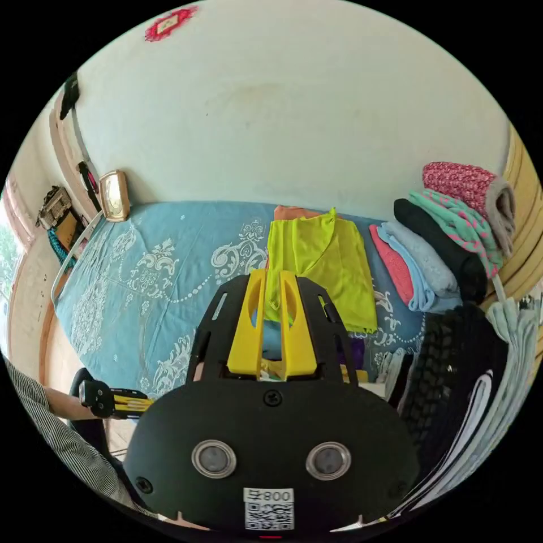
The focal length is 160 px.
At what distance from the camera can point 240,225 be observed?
0.680m

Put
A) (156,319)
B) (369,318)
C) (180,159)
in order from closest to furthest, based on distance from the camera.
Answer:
(369,318)
(156,319)
(180,159)

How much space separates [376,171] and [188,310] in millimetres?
915

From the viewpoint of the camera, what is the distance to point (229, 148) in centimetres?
54.9

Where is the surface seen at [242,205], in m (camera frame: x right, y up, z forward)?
(-0.153, 0.366, 0.760)

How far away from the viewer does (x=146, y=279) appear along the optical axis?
1.849 ft

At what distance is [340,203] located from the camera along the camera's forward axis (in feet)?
2.222

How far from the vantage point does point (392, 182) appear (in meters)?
0.500

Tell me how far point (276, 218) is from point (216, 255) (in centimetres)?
28.4

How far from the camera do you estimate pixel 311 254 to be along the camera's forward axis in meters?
0.499

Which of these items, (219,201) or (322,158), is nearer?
(322,158)

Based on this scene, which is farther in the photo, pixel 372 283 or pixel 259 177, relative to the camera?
pixel 259 177

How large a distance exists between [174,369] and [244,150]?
0.869m

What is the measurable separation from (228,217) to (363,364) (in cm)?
79.7

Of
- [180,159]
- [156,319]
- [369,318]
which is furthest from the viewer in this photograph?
[180,159]

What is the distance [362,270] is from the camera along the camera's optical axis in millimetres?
481

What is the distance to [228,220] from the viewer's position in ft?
2.306

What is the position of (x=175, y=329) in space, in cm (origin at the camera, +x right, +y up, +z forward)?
(-32.6, -18.0, 45.4)

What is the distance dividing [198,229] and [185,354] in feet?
1.800

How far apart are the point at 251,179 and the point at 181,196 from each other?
0.492 m

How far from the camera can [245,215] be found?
0.715 meters

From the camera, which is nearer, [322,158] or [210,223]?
[322,158]

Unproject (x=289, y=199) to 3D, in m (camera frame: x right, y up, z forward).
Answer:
(0.090, 0.379, 0.732)
